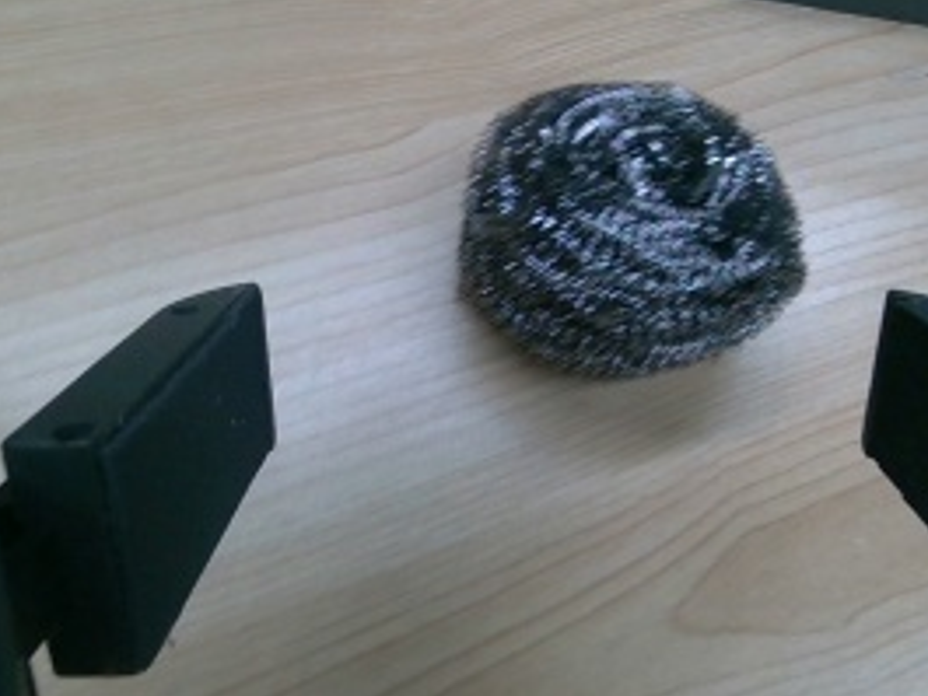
Input: To slide the scouring ball away from the centre of the photo, which side of it should you push on, right or left?
Output: Left
Input: Would the scouring ball be left of centre in a horizontally flipped copy of this image?
Output: Yes
